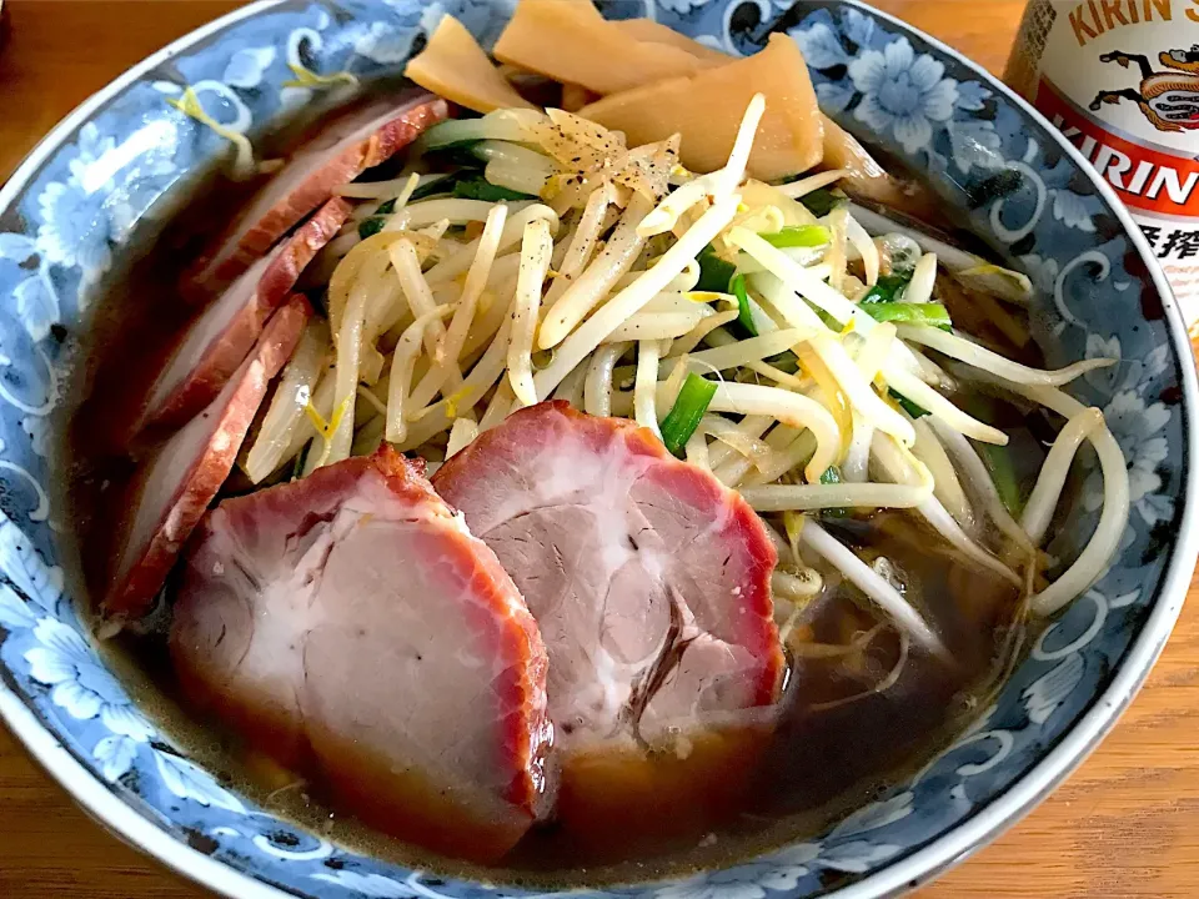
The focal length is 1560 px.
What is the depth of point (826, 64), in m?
0.32
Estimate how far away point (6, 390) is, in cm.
26.8
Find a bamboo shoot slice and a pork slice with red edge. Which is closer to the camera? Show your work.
Bamboo shoot slice: pixel (723, 112), depth ≈ 29.6 cm
Pork slice with red edge: pixel (632, 616), depth ≈ 25.2 cm
Depths: 25.2 < 29.6
Answer: pork slice with red edge
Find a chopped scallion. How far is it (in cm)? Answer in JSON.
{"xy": [911, 314], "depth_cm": 28.3}
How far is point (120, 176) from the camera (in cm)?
29.9
